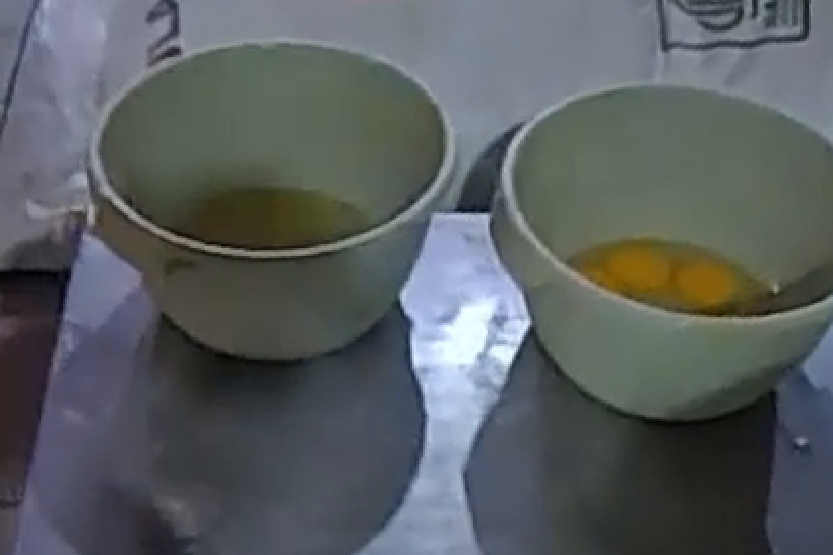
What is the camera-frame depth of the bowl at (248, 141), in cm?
82.2
